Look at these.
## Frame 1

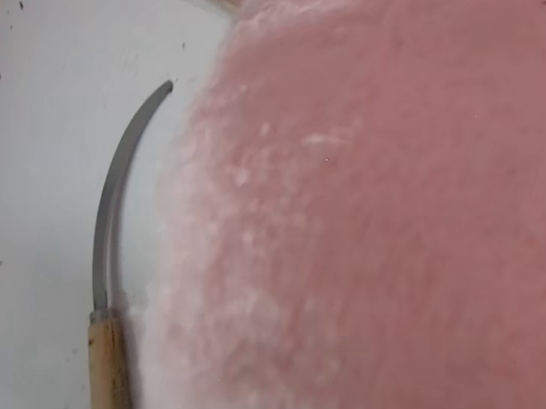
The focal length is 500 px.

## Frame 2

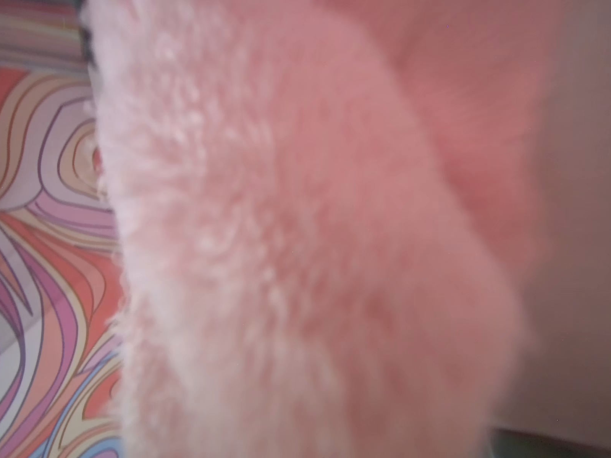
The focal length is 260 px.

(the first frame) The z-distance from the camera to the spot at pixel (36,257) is 50.1 centimetres.
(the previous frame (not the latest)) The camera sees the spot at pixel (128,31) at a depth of 44.3 centimetres.
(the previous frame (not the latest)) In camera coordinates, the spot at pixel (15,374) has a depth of 50.4 centimetres.
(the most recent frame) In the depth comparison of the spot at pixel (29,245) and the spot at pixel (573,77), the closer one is the spot at pixel (573,77).
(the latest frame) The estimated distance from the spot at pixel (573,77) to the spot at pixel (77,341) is 80.1 centimetres.
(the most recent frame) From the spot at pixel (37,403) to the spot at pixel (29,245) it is 30.0 centimetres.
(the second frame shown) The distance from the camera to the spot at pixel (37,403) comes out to 53.8 centimetres.
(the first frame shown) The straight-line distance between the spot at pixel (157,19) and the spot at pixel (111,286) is 19.7 centimetres.
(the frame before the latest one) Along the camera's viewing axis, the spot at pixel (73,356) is 45.0 centimetres out.
